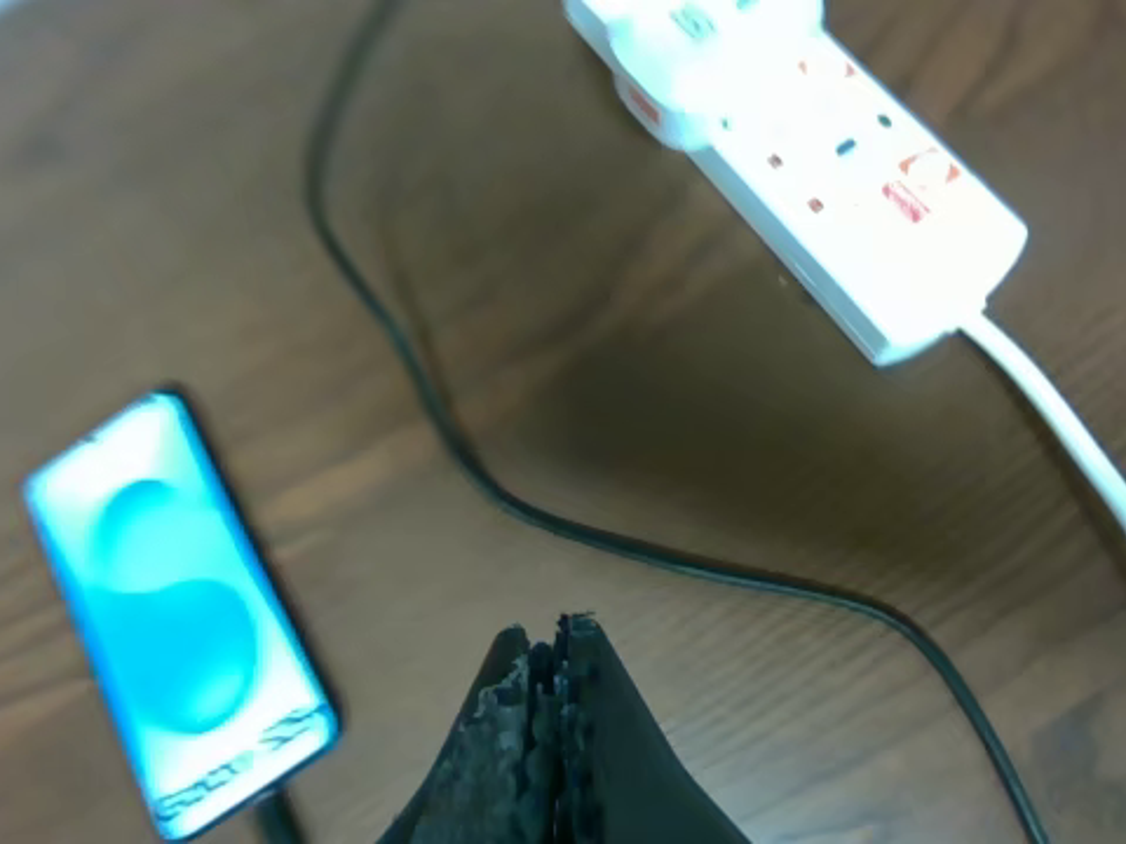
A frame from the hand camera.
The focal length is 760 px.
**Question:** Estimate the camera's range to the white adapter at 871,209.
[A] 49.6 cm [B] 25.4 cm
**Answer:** [B]

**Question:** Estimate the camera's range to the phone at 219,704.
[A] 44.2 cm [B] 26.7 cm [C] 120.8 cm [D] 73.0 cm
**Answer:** [B]

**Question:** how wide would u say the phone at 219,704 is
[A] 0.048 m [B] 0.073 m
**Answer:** [B]

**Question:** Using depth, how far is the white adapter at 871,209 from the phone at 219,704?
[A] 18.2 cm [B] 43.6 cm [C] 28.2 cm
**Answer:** [C]

